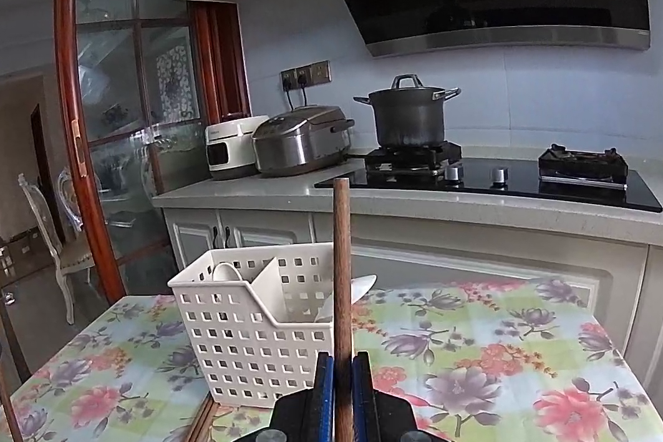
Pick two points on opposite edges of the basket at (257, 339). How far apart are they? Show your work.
Actual span ~ 16.1 cm
Edge pixels: (249, 248), (259, 407)
Span in the image = sqrt((259 - 249)**2 + (407 - 248)**2) = 159 px
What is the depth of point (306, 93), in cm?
146.9
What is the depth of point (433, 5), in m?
0.904
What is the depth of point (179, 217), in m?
1.306
